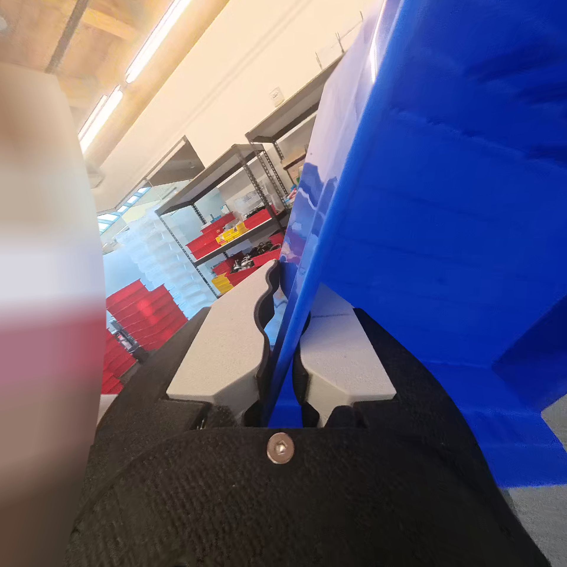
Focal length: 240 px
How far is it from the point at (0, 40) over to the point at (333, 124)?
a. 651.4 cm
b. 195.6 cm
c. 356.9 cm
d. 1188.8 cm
c
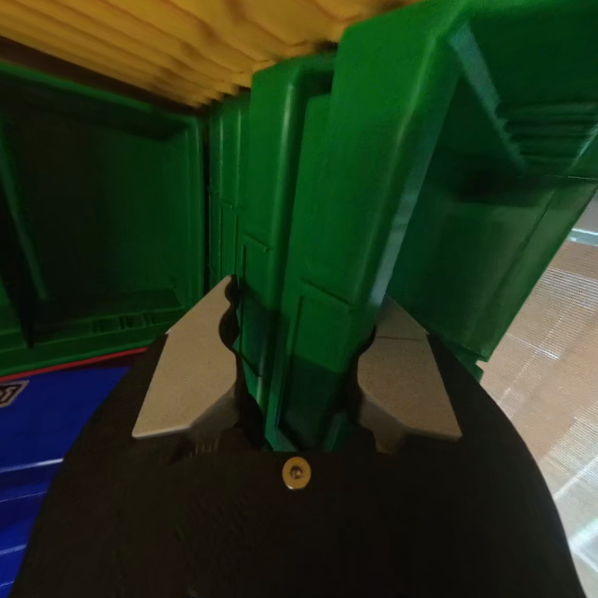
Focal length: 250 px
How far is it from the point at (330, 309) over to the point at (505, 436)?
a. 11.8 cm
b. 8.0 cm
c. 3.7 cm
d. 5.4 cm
d
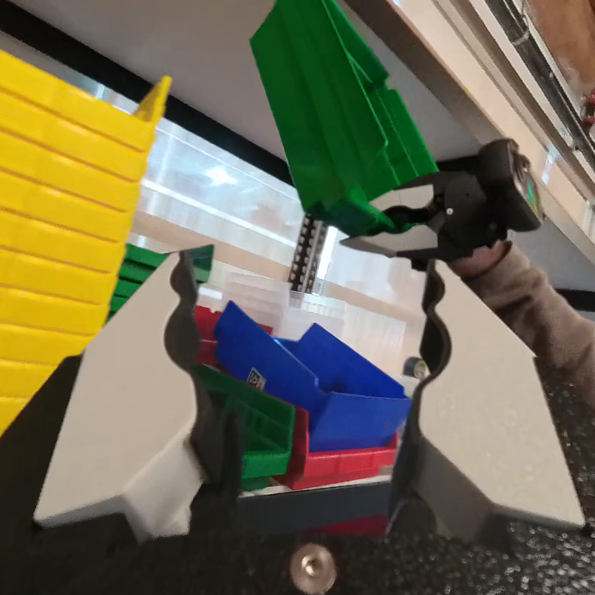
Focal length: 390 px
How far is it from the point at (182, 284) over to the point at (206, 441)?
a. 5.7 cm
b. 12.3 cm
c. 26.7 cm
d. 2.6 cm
a
